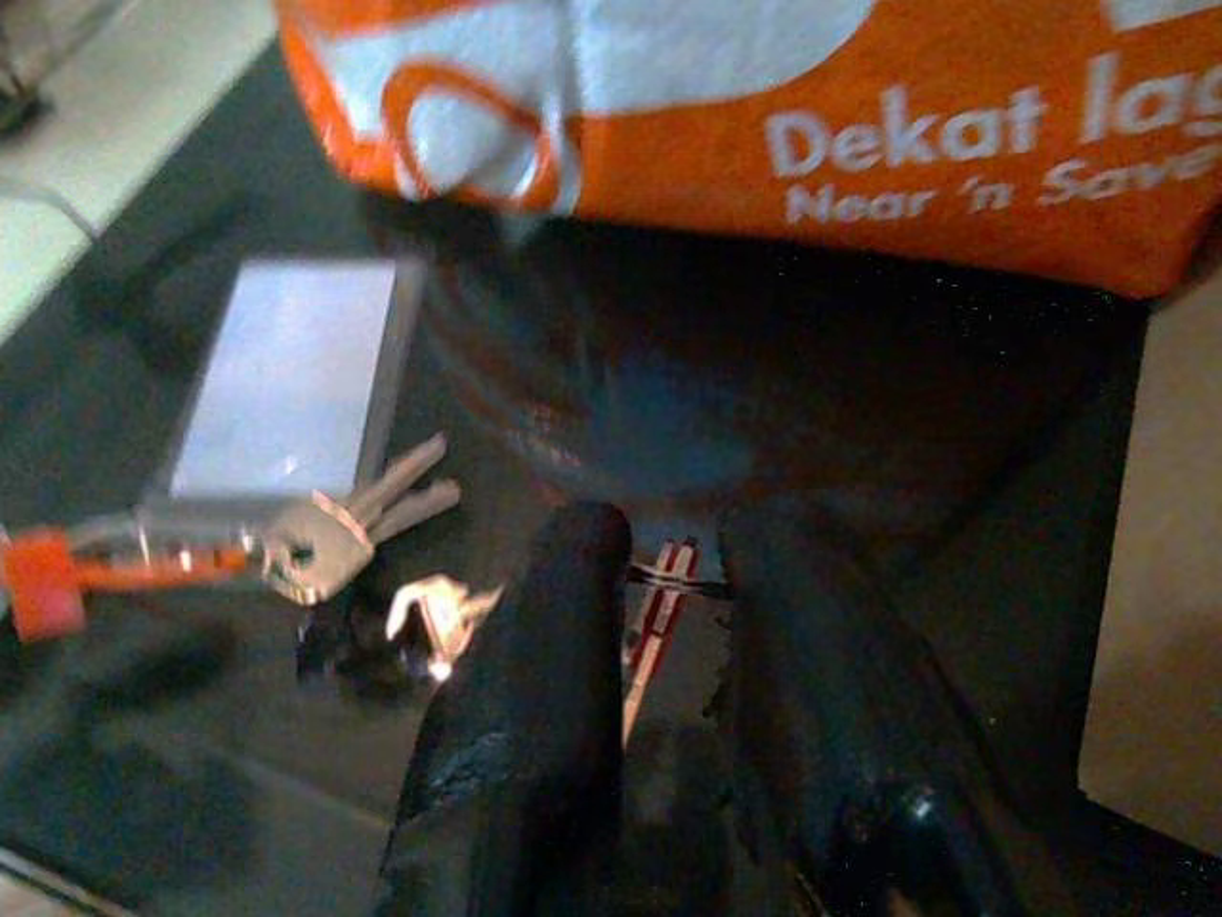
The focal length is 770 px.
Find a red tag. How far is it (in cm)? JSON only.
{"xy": [35, 564], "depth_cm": 18.7}
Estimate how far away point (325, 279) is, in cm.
24.2
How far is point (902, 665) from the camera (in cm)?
6.4
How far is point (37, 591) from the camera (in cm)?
18.6
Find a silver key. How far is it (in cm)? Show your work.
Pixel: (319, 543)
Edges: (270, 582), (444, 452)
Span in the image = √((444 − 270)² + (582 − 452)²) = 217 px
Actual span ≈ 5.4 cm
Depth = focal length × actual span / span in the image = 770 × 5.4 / 217 = 19.2 cm
